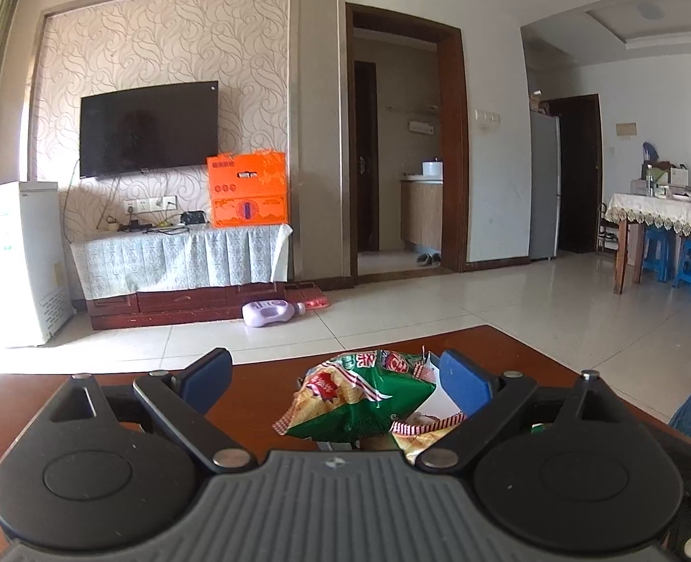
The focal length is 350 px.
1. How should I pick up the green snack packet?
Grip it gently by a crumpled edge so the bag isn't crushed and nothing inside spills.
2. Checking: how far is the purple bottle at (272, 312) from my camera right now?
1.82m
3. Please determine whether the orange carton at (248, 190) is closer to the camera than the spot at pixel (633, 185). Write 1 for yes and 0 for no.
1
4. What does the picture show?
A black gripper with blue pads faces snack packets on a brown table, in a tiled living room with a wall-mounted TV, an orange carton on a cloth-covered stand and a purple bottle on the floor.
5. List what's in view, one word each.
television, carton, bottle, packets, table, cabinet, tablecloth, doorway, refrigerator, stools, gripper
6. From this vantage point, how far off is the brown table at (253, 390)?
0.43m
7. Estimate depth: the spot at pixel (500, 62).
2.56m
